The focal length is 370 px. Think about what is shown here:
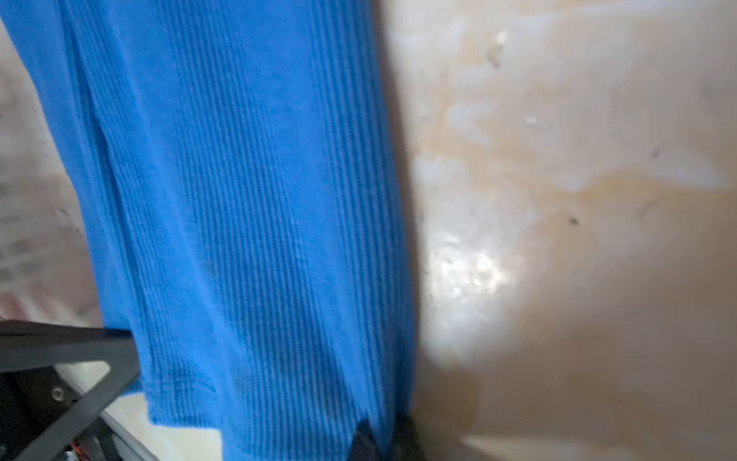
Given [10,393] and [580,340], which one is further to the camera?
[10,393]

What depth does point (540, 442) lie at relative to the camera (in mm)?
70

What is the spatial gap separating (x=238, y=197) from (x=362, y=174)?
1.62 inches

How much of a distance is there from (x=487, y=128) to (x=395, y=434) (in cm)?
6.6

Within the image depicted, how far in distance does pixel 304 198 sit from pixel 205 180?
34 mm

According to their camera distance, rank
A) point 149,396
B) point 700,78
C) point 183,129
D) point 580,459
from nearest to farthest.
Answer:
1. point 700,78
2. point 580,459
3. point 183,129
4. point 149,396

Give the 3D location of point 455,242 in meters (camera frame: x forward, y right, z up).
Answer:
(0.069, 0.017, -0.002)

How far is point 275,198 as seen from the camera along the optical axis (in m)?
0.09

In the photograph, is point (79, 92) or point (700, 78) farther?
point (79, 92)

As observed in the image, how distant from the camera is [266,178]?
3.63 inches

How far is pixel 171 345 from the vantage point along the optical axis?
0.511ft

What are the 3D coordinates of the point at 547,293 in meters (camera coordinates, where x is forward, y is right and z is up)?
(0.062, 0.031, -0.010)

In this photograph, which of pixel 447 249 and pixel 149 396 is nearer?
pixel 447 249

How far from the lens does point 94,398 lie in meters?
0.17

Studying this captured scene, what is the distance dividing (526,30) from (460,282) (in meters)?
0.04

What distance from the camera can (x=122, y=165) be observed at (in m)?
0.14

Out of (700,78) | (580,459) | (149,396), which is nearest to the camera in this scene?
(700,78)

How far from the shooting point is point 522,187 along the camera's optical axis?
0.06m

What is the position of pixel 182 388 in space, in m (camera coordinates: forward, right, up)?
(0.159, -0.079, -0.063)

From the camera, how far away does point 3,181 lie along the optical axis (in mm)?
269

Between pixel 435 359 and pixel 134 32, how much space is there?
110 millimetres

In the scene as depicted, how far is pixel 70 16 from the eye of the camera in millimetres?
128

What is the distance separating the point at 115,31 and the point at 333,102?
0.08 meters
